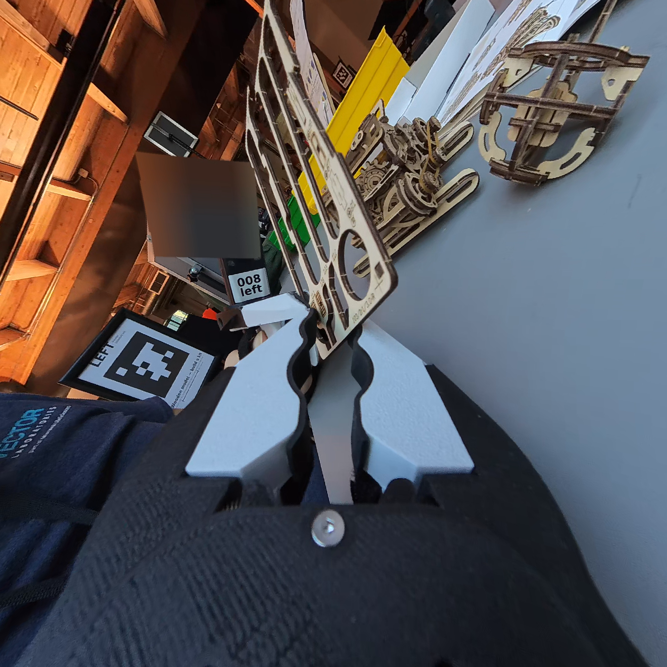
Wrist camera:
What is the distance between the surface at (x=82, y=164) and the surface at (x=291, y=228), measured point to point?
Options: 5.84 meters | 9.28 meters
5.84 meters

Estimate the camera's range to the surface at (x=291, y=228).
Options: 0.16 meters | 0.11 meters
0.16 meters

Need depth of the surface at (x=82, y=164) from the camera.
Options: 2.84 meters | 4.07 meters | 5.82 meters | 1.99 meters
4.07 meters

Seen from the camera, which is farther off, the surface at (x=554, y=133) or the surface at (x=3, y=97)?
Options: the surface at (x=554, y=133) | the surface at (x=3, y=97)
the surface at (x=3, y=97)

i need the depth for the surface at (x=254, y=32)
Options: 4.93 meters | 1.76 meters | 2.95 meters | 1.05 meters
4.93 meters

